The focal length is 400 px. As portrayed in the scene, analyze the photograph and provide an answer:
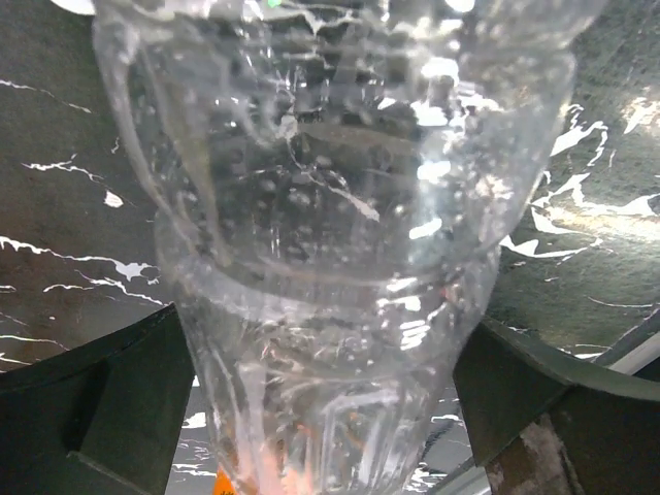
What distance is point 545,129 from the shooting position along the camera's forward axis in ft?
0.33

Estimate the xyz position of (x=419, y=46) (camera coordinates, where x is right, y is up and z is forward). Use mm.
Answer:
(19, 44, 85)

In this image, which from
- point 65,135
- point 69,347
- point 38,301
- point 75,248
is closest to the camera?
point 65,135

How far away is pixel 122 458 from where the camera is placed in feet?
0.30

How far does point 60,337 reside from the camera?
17.1cm

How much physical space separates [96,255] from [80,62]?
67 millimetres

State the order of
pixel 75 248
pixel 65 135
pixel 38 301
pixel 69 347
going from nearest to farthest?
pixel 65 135, pixel 75 248, pixel 38 301, pixel 69 347

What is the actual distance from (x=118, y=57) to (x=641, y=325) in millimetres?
201

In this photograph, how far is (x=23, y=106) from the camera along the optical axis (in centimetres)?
9.8

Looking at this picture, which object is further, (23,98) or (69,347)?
(69,347)

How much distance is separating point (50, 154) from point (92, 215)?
0.02m

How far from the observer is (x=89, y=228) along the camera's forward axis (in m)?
0.13

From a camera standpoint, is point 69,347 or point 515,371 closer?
point 515,371

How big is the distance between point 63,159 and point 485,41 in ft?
0.36

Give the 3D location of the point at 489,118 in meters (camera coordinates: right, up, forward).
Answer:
(0.038, 0.032, 0.097)

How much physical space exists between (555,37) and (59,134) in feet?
0.40

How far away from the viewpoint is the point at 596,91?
0.09 meters

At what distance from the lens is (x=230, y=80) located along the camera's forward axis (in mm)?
90

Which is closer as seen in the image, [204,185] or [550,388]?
[550,388]

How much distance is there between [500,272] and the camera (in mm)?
138

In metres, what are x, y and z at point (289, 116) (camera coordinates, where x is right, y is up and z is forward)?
(-0.010, 0.032, 0.094)

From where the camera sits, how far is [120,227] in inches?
4.94

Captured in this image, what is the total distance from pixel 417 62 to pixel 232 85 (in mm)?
41
